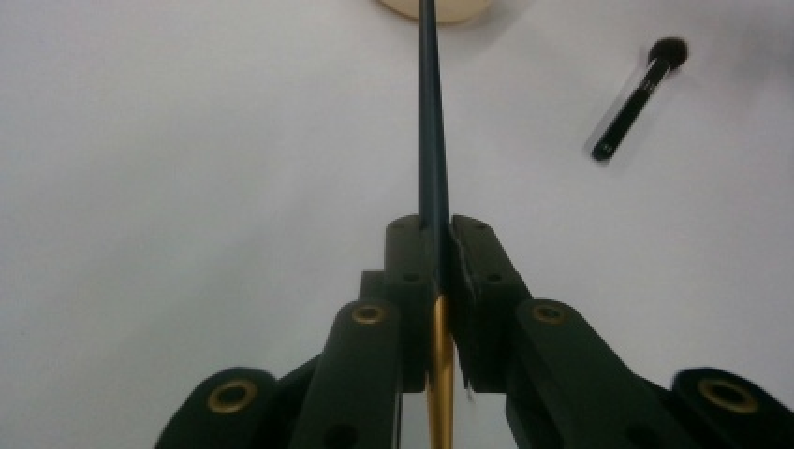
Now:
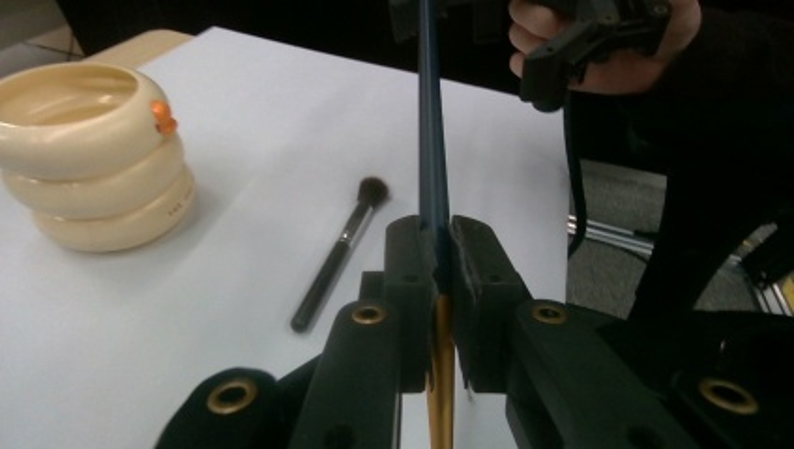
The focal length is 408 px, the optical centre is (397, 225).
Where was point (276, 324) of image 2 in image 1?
[574, 146]
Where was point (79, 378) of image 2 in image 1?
[401, 122]
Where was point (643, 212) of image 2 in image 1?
hidden
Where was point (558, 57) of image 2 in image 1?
out of view
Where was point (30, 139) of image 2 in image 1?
out of view
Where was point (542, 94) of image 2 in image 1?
out of view
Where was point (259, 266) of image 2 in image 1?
[554, 86]
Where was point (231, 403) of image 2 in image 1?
on the gripper
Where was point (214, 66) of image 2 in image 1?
out of view
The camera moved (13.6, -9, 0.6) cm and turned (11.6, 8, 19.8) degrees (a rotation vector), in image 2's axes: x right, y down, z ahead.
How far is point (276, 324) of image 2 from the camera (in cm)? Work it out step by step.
In image 1: (574, 146)
Lens distortion: small
Corrected for the turn = (574, 146) rotated by (-11.6, -8, -19.8) degrees = (486, 188)
Parallax in x = 486 - 276 = 210 px
Pixels from centre = 486 - 397 = 89 px
Depth = (focal length * move right - pixels from centre * move ahead) / parallax = (408 * 13.6 - 89 * 0.6) / 210 = (5548.8 - 53.4) / 210 = 5495.4 / 210 = 26.2 cm
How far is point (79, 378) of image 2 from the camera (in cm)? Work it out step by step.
In image 1: (401, 122)
Lens distortion: small
Corrected for the turn = (401, 122) rotated by (-11.6, -8, -19.8) degrees = (325, 219)
Parallax in x = 325 - 79 = 246 px
Pixels from centre = 325 - 397 = -72 px
Depth = (focal length * move right - pixels from centre * move ahead) / parallax = (408 * 13.6 - (-72) * 0.6) / 246 = (5548.8 - (-43.2)) / 246 = 5592 / 246 = 22.7 cm
